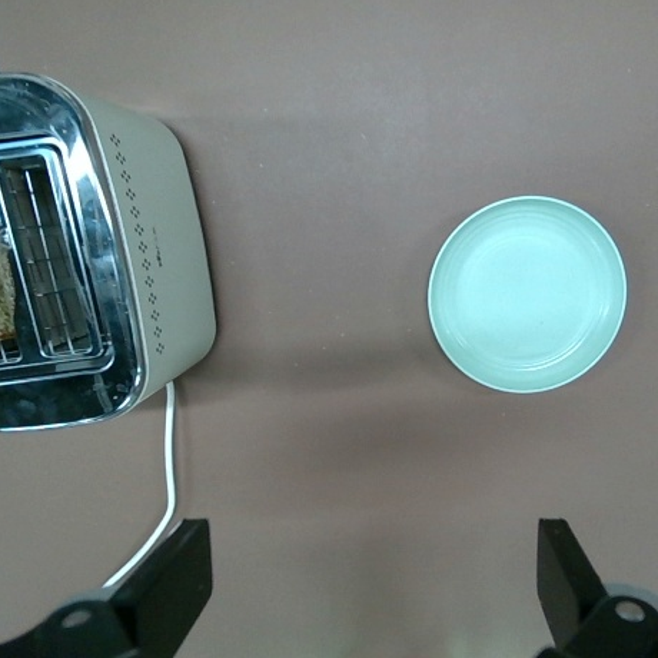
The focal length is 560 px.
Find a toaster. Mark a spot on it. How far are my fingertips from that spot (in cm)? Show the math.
Where the fingertips would meet: pixel (376, 530), depth ≈ 16.4 cm
Toaster: pixel (80, 179), depth ≈ 37.4 cm
Ahead = object depth − fingertip depth = 37.4 − 16.4 = 21.0 cm
Right of the fingertips ≈ -21.5 cm
Down from the fingertips ≈ -15.9 cm
Straight-line distance = √(ahead² + right² + down²) = √(21.0² + (-21.5)² + (-15.9)²) = 34.0 cm
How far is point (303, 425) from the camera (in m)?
0.601
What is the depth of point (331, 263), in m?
0.569
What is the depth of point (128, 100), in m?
0.538
